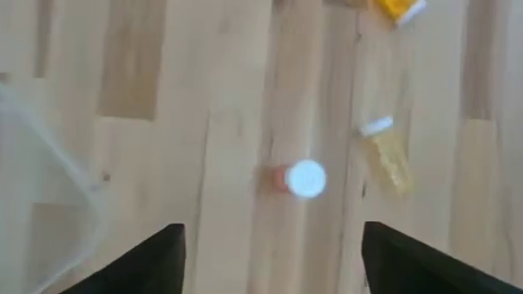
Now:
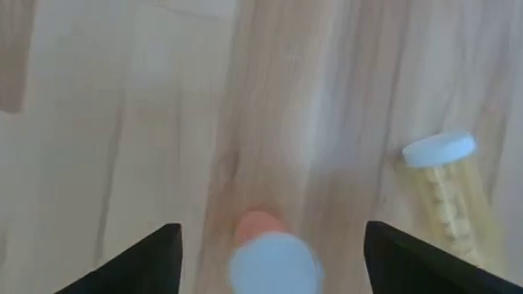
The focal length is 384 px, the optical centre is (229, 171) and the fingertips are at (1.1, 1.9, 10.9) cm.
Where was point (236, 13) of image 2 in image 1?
[266, 63]
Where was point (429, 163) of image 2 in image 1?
[372, 133]
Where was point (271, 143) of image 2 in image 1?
[289, 132]
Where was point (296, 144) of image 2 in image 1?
[302, 131]
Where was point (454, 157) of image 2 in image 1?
[383, 127]
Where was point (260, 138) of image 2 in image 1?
[283, 130]
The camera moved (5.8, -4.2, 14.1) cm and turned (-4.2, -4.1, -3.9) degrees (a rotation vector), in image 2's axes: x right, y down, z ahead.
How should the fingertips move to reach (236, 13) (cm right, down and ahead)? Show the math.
Same point in image 1: (266, 63)
Lens distortion: small
Corrected for the turn = (266, 63) rotated by (4.2, 4.1, 3.9) degrees = (304, 34)
Disparity in x = 304 - 236 = 68 px
Pixels from centre = 304 - 229 = 75 px
Depth = (focal length · move right - pixels from centre · move ahead) / disparity = (384 · 5.8 - 75 · 14.1) / 68 = (2227.2 - 1057.5) / 68 = 1169.7 / 68 = 17.2 cm
Right of the camera = (x - centre x) · depth / focal length = (236 - 229) · 17.2 / 384 = 0.3 cm
Down from the camera = (y - centre y) · depth / focal length = (13 - 171) · 17.2 / 384 = -7.1 cm
From the fingertips = (right, down, depth) - fingertips = (0.3, -7.1, 17.2) - (1.1, 1.9, 10.9) = (-0.8, -9.0, 6.3) cm
Between the fingers? no
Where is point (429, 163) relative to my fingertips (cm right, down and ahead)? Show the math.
Same point in image 1: (372, 133)
Lens distortion: small
Corrected for the turn = (372, 133) rotated by (4.2, 4.1, 3.9) degrees = (409, 114)
Disparity in y = 114 - 163 = -49 px
Pixels from centre = 114 - 171 = -57 px
Depth = (focal length · move down - pixels from centre · move ahead) / disparity = (384 · (-4.2) - (-57) · 14.1) / (-49) = (-1612.8 - (-803.7)) / (-49) = -809.1 / (-49) = 16.5 cm
Right of the camera = (x - centre x) · depth / focal length = (429 - 229) · 16.5 / 384 = 8.6 cm
Down from the camera = (y - centre y) · depth / focal length = (163 - 171) · 16.5 / 384 = -0.3 cm
From the fingertips = (right, down, depth) - fingertips = (8.6, -0.3, 16.5) - (1.1, 1.9, 10.9) = (7.5, -2.2, 5.6) cm
Between the fingers? no
